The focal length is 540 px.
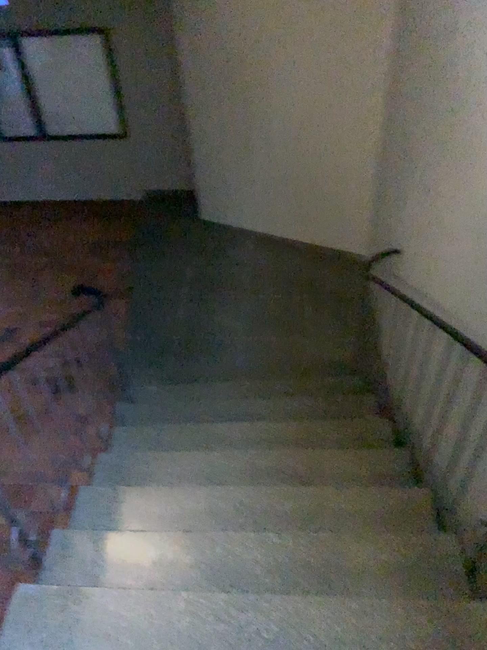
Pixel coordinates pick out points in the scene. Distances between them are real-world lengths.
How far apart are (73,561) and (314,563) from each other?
927 mm

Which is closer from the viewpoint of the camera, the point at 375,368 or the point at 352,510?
the point at 352,510

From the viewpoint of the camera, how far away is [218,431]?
3199 millimetres

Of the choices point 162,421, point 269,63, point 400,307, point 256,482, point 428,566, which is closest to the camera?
point 428,566

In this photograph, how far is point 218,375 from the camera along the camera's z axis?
4164 mm

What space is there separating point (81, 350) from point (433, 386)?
320cm

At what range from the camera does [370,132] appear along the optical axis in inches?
178

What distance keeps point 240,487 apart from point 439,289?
1551mm

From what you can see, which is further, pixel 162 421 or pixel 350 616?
pixel 162 421

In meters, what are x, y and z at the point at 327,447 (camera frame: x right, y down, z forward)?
(0.47, 0.71, 2.98)

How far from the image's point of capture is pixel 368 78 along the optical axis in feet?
14.0

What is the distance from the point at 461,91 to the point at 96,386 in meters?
3.35

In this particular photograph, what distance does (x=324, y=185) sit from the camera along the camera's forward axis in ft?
16.4

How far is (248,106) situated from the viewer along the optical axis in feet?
16.4

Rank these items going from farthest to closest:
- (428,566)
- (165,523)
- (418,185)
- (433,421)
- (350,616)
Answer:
1. (418,185)
2. (433,421)
3. (165,523)
4. (428,566)
5. (350,616)

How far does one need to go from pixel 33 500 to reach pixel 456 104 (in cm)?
363

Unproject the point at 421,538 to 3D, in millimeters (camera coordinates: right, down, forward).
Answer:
(728, 897, 2201)

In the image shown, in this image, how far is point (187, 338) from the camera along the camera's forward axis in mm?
4691

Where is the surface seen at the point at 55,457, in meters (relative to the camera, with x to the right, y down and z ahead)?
(-1.39, 1.03, 4.02)

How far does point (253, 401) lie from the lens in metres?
3.66

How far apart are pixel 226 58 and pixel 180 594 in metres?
4.44

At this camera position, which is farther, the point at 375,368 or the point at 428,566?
the point at 375,368

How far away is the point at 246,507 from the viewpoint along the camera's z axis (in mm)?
2400
